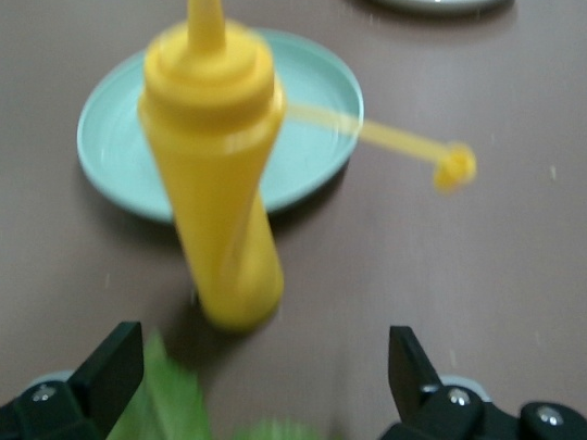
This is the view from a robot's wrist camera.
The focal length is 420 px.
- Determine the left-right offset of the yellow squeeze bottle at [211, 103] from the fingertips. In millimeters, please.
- Best guess: 12 mm left.
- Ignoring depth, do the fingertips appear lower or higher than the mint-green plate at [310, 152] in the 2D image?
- In the 2D image, the fingertips appear lower than the mint-green plate at [310, 152].
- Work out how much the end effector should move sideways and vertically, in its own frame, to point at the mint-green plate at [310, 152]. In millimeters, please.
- You'd move 21 mm right and 65 mm up.
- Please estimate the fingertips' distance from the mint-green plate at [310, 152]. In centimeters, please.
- 14.5 cm, roughly.
